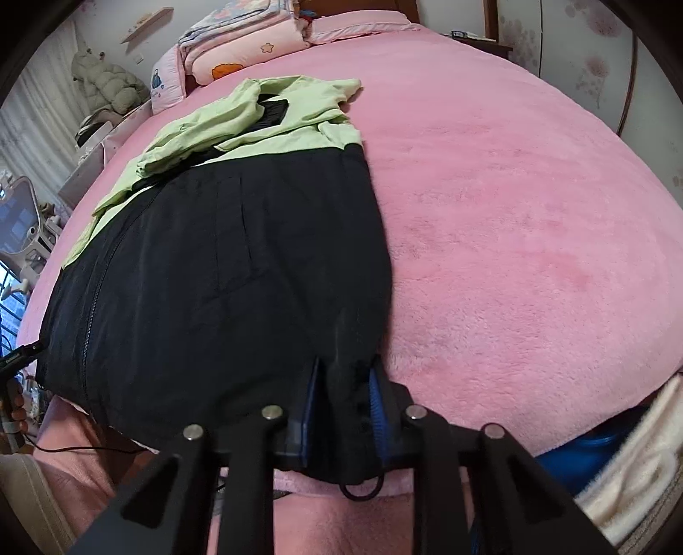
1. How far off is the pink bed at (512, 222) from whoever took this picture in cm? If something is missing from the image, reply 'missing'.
14.2 cm
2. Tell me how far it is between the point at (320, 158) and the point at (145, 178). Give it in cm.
29.7 cm
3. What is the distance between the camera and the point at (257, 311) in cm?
13.3 cm
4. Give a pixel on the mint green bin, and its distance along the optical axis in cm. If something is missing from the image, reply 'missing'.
missing
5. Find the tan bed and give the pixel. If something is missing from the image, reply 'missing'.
missing
